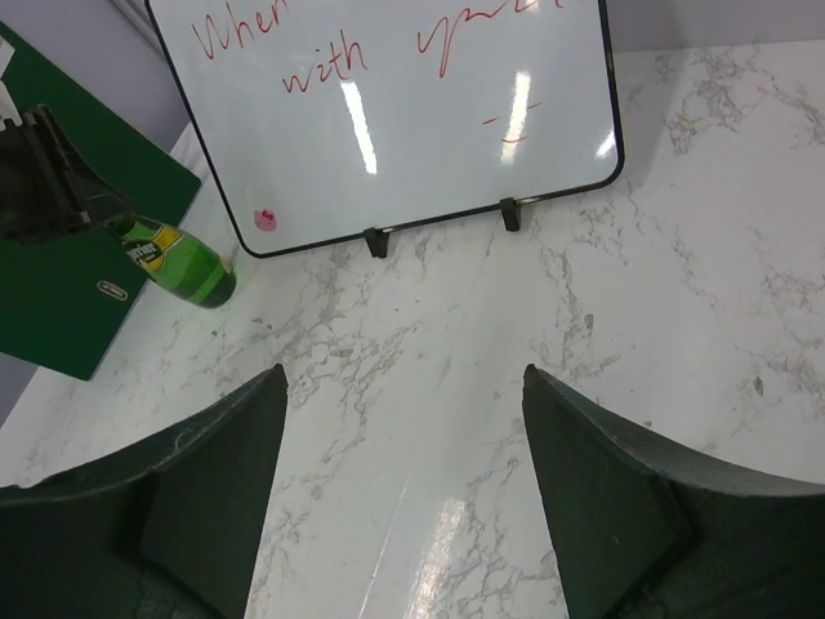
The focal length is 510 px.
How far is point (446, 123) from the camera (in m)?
0.466
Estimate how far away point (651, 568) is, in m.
0.072
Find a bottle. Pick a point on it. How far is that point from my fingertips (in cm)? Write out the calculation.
Where the fingertips would meet: at (403, 381), depth ≈ 14.9 cm
Bottle: at (184, 265), depth ≈ 54.6 cm
Forward = object depth - fingertip depth = 54.6 - 14.9 = 39.7 cm
Right of the fingertips ≈ -24.3 cm
Down from the fingertips ≈ -7.0 cm
Distance = sqrt(forward^2 + right^2 + down^2) = sqrt(39.7^2 + (-24.3)^2 + (-7.0)^2) = 47.1 cm
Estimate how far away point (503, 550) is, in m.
0.379
